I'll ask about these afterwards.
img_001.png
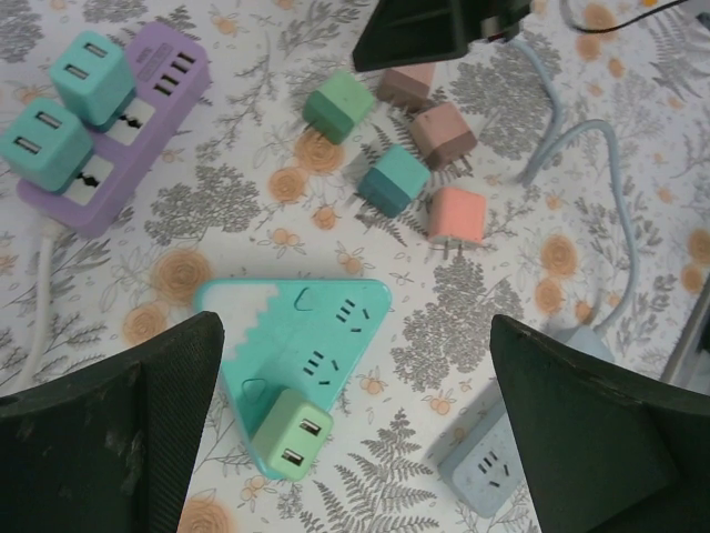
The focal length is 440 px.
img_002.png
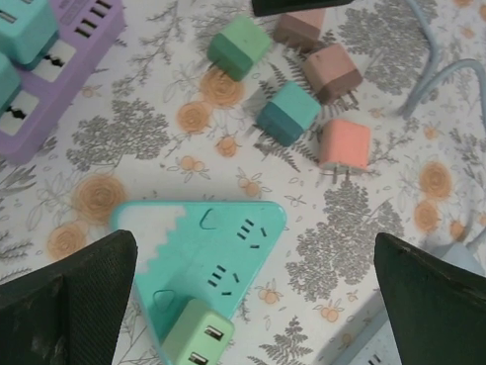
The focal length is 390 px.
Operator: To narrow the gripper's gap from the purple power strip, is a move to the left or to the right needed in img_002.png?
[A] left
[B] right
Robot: A
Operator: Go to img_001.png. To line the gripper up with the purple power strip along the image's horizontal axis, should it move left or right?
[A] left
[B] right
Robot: A
